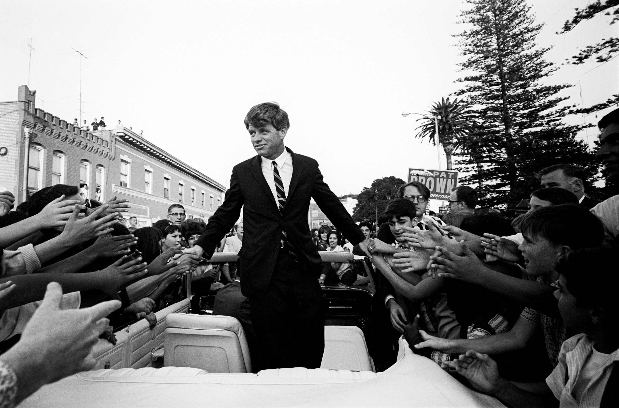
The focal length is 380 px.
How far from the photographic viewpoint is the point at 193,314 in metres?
2.38

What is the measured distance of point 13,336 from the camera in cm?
199

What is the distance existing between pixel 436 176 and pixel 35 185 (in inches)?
676

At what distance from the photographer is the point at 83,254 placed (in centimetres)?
227

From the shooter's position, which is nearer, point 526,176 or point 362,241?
point 362,241

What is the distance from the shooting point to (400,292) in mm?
2428

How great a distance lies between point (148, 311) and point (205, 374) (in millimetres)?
1658

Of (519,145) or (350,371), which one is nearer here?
(350,371)

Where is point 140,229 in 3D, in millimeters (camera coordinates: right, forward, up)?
(-1802, 4086, -272)

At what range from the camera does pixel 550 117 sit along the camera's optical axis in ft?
73.2

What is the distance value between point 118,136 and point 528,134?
24.9 meters

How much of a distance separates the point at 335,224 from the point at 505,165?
23.9 metres

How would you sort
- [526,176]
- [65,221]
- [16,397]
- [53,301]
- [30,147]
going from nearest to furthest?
[16,397], [53,301], [65,221], [30,147], [526,176]

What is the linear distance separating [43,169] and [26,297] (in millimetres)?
19469

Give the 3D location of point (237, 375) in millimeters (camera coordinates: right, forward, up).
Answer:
(-268, 1430, -639)

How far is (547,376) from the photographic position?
5.90 ft

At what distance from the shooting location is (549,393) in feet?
5.57

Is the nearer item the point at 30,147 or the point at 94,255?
the point at 94,255

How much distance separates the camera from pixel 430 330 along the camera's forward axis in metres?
2.33

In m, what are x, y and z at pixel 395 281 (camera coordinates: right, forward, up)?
(0.54, 2.42, -0.49)

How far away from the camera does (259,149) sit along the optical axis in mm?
2672

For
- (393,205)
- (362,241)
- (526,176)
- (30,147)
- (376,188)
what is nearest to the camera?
(362,241)

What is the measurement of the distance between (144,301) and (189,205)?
33518 mm
